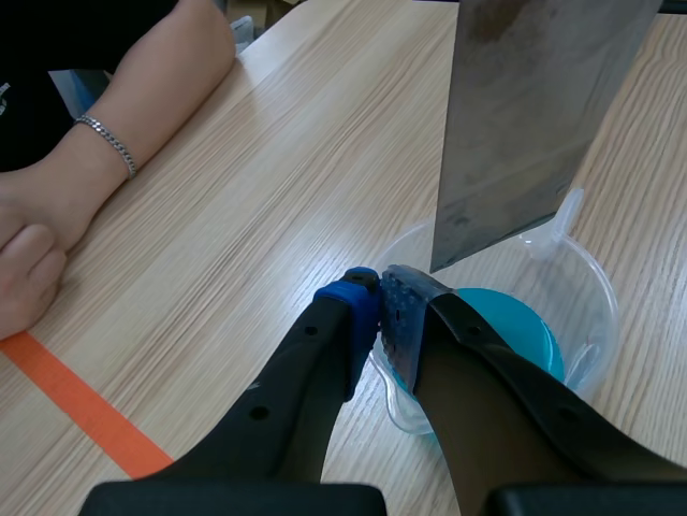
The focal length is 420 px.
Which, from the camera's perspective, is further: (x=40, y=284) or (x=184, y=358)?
(x=40, y=284)

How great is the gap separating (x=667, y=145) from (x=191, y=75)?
421 millimetres

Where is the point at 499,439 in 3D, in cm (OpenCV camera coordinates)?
(2.7, 3.1, 7.4)

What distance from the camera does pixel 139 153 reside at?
0.387m

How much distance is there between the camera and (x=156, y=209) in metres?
0.365

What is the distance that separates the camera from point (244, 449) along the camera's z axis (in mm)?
60

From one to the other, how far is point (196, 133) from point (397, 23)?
258 millimetres

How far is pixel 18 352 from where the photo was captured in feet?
0.988

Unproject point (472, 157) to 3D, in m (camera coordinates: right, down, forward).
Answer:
(0.028, -0.024, 0.094)

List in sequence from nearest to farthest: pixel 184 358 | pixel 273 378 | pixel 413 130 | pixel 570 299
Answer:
pixel 273 378 < pixel 570 299 < pixel 184 358 < pixel 413 130

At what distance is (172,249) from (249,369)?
0.431ft

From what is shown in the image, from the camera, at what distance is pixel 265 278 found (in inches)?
11.65

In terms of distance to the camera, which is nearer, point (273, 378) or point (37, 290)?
point (273, 378)

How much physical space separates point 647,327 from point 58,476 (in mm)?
340

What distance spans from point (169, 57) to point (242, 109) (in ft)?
0.270

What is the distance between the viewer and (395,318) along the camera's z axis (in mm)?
115

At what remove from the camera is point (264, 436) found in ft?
0.205

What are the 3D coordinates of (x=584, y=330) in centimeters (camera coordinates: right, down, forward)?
(13.1, 3.5, 23.1)

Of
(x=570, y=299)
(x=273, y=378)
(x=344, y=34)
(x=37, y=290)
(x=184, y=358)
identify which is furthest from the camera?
(x=344, y=34)

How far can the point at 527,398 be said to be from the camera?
6.9 cm

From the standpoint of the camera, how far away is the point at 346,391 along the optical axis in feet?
0.360

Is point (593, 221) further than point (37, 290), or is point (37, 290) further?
point (37, 290)

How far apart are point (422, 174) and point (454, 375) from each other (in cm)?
25.8
